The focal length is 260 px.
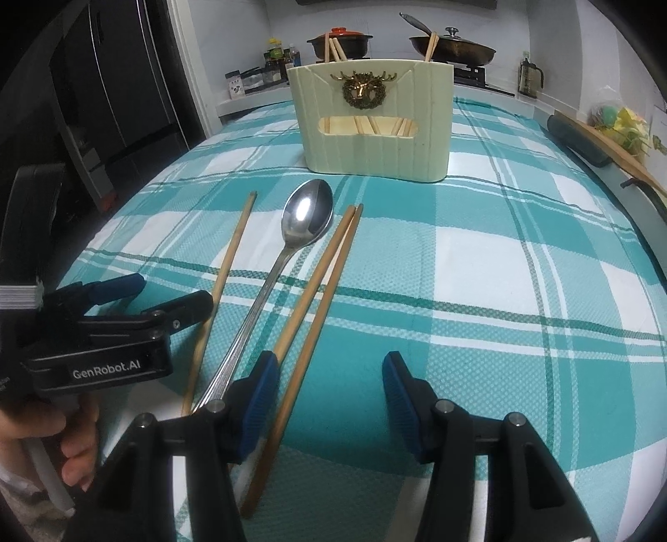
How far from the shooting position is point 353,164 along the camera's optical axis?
0.785 ft

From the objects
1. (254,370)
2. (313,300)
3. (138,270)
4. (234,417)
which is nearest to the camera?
(234,417)

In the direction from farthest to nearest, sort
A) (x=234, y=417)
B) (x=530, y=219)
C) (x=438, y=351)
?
(x=530, y=219)
(x=438, y=351)
(x=234, y=417)

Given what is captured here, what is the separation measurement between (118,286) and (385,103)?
27.6 cm

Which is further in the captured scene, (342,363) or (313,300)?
(313,300)

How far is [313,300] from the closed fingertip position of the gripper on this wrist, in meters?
0.040

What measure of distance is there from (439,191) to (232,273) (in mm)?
197

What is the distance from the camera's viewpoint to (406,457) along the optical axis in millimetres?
92

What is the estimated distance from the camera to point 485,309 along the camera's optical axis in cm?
13.3

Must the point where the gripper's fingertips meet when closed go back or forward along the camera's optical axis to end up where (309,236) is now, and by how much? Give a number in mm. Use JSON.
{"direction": "forward", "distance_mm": 56}

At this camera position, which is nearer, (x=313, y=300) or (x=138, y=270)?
(x=313, y=300)

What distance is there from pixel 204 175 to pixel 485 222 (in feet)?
1.224

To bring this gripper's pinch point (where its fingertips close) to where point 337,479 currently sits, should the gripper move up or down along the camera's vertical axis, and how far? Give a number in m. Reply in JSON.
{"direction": "down", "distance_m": 0.048}

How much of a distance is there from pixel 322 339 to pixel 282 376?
3.0 cm

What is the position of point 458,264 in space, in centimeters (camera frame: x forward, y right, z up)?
(15.8, 8.8, 1.6)

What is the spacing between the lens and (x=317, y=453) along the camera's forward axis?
9.9 cm

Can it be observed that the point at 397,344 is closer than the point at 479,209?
Yes

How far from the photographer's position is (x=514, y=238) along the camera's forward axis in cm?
16.6

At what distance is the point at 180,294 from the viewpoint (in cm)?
17.6

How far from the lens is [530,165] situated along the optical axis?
24.4cm

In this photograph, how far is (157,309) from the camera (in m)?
0.112

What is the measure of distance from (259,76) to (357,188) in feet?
2.915

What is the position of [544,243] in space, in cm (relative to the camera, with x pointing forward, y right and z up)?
(15.8, 18.3, 3.8)

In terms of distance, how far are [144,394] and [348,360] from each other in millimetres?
133

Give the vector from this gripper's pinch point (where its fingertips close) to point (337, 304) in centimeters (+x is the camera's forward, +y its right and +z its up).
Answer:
(2.2, 0.3, 2.7)

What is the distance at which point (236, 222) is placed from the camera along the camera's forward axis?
224 millimetres

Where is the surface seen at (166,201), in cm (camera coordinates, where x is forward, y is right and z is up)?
(29.9, -23.4, 12.4)
